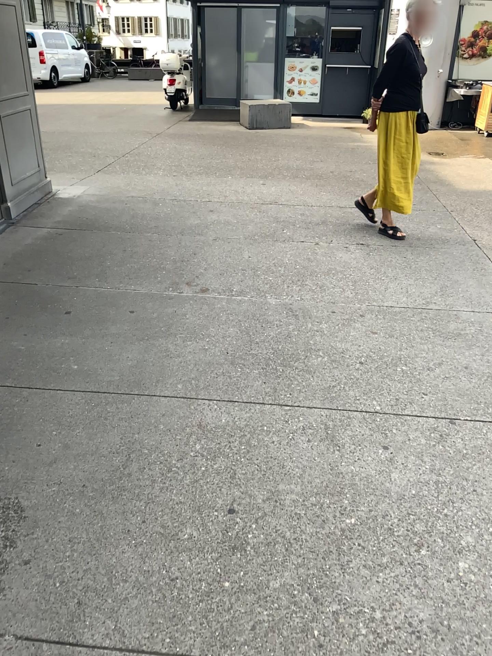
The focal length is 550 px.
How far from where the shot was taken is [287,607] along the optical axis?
152 centimetres

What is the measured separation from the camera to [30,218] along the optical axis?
4793mm

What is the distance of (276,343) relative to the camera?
2.88 metres

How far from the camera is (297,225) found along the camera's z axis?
15.4ft

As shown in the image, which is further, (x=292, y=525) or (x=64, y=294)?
(x=64, y=294)

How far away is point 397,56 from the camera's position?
12.9ft

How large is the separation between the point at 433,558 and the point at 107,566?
986 mm

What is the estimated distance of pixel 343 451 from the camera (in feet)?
6.96

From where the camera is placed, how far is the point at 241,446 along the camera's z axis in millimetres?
2141

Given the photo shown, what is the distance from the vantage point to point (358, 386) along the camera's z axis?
2.52 m

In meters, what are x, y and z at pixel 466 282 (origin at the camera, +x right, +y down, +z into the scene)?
(1.50, -0.26, 3.69)

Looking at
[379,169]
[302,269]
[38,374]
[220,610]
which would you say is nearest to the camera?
[220,610]

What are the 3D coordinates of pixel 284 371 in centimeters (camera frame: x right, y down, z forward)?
(19, 24, 263)

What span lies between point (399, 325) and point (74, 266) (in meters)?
2.23

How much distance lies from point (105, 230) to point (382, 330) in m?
2.55

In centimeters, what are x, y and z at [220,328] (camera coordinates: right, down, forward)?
(-14, 4, 303)

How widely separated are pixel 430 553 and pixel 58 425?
1.47 metres

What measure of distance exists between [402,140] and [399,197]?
42 cm

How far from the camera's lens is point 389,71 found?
396cm

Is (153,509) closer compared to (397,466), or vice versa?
(153,509)

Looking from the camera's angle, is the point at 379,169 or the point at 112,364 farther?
the point at 379,169

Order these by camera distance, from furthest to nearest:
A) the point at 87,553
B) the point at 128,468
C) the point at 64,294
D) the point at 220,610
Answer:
1. the point at 64,294
2. the point at 128,468
3. the point at 87,553
4. the point at 220,610

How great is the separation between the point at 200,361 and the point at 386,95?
2604 millimetres
